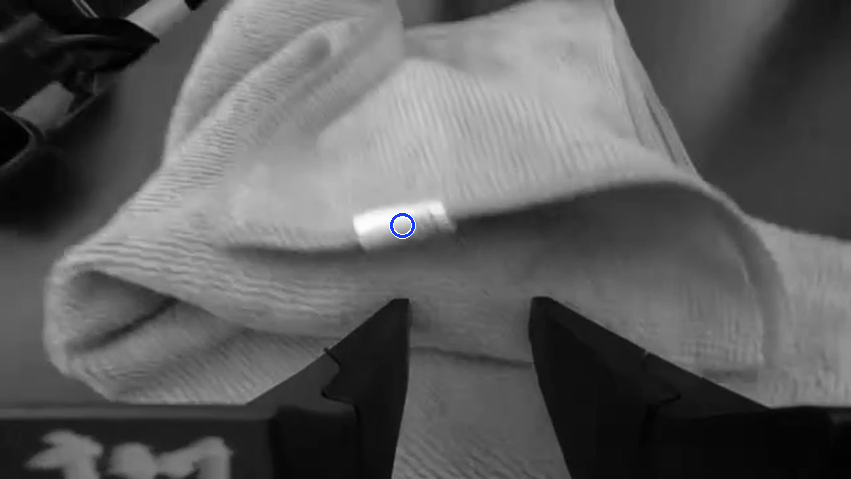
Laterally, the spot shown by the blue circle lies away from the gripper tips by 1.6cm left.
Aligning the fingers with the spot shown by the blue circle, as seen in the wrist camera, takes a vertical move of 2.5cm up.
